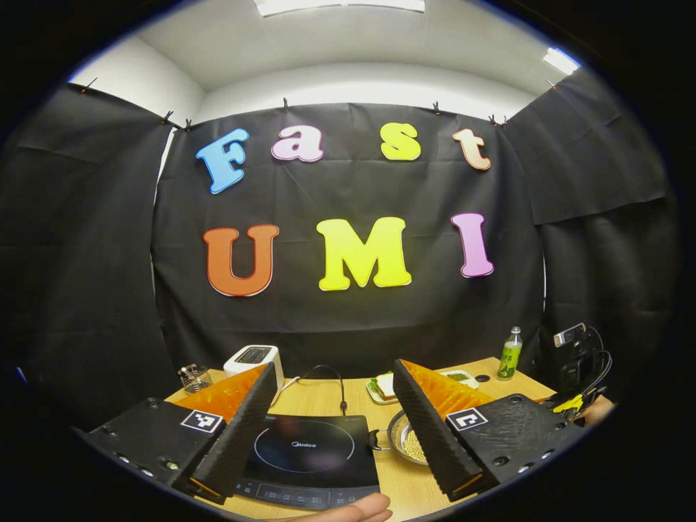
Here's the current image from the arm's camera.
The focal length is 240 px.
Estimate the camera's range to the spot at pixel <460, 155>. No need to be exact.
951 mm

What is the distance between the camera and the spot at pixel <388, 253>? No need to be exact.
862 mm

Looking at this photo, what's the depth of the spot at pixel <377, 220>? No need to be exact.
885 mm

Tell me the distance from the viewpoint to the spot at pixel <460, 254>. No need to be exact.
849 mm

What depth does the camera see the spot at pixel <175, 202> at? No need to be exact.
788 mm

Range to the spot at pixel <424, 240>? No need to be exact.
870 mm

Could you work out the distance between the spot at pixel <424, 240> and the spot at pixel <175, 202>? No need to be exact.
1086 mm

